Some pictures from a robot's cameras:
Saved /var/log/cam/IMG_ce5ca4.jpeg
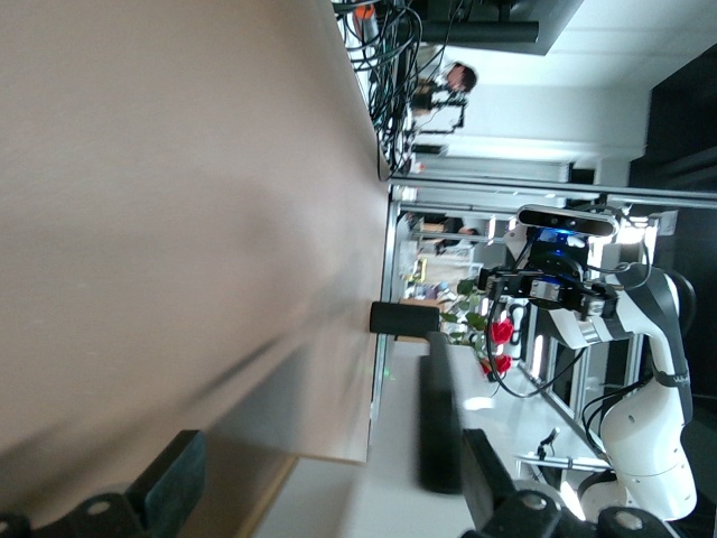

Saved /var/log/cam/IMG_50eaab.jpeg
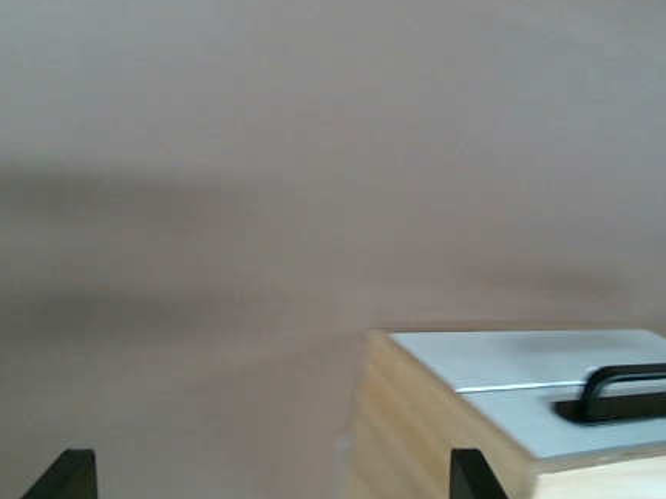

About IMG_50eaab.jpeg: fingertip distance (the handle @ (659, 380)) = 37.0 cm.
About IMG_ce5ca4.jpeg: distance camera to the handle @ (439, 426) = 28.8 cm.
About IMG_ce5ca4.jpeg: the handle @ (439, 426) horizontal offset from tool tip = 6.2 cm right.
